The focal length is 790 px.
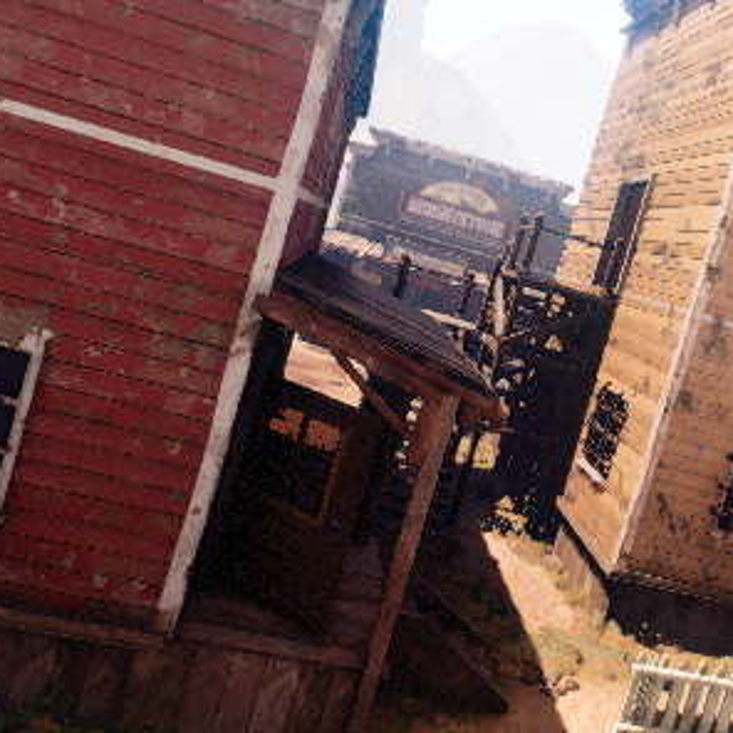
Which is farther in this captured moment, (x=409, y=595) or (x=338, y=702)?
(x=409, y=595)

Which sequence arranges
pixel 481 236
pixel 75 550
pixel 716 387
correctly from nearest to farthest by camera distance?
pixel 75 550, pixel 716 387, pixel 481 236

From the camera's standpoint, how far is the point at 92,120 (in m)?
6.72

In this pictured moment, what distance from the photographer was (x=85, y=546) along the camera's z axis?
736 centimetres

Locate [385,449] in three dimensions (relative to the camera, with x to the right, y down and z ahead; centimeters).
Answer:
(31, 101, 1024)

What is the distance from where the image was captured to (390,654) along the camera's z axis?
30.0ft

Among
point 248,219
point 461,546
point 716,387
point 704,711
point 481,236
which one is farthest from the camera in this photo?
point 481,236

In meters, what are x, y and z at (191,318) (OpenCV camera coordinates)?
(-1.41, -0.44, 7.04)

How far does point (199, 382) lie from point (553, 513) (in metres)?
10.1

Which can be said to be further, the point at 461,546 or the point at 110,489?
the point at 461,546

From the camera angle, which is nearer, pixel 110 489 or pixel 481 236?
pixel 110 489

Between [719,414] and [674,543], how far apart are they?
208 centimetres

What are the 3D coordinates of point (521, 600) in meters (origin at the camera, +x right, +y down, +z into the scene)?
(2.47, 3.59, 12.42)

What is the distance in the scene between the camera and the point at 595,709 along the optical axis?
981cm

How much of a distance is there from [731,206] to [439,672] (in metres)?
7.44

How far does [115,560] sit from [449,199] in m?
28.4

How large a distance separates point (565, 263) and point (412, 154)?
16925 mm

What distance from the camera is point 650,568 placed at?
38.7 ft

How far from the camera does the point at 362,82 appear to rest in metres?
11.9

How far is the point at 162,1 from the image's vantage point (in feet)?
21.5

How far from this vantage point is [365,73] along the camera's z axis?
36.0ft

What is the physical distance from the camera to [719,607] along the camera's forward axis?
12053 millimetres

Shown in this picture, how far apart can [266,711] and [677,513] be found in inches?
271
